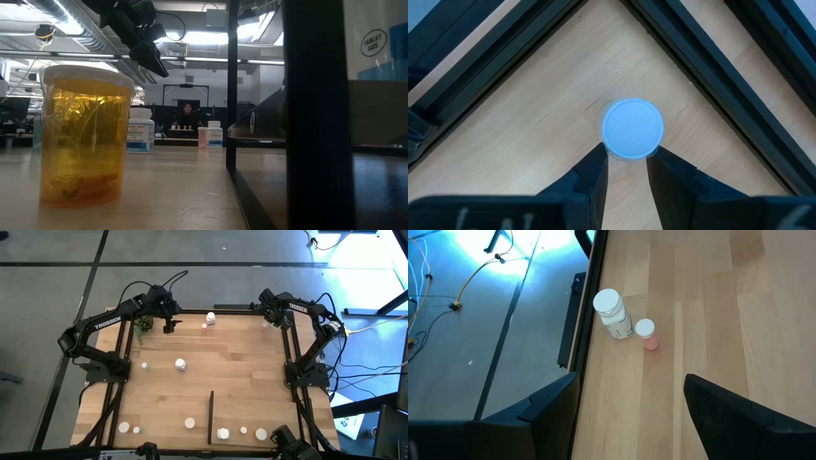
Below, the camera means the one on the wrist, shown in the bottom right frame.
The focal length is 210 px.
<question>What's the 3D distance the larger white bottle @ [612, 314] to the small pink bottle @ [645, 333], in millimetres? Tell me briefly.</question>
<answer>Straight line: 55mm.</answer>
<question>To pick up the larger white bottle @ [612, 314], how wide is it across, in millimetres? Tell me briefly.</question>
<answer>The larger white bottle @ [612, 314]: about 39mm.</answer>
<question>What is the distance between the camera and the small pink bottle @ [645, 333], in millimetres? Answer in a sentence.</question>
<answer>It's 278mm away.</answer>
